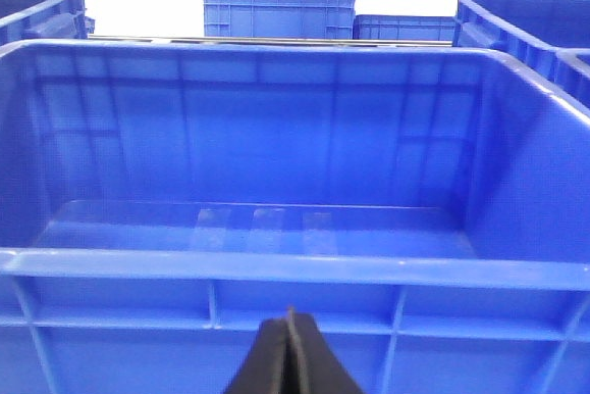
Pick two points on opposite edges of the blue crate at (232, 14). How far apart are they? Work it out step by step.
Physical span ≈ 42.0 cm
Edge pixels: (203, 14), (353, 17)
Apparent span = √((353 - 203)² + (17 - 14)²) = 150 px
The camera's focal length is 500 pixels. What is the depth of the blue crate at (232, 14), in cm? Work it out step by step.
Distance from the camera = focal length × physical span / apparent span = 500 × 42.0 / 150 = 140.0 cm
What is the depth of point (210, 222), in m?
0.491
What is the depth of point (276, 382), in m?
0.084
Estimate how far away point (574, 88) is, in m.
0.414
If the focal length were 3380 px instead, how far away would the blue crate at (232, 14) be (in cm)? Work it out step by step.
Distance from the camera = focal length × physical span / apparent span = 3380 × 42.0 / 150 = 946.4 cm
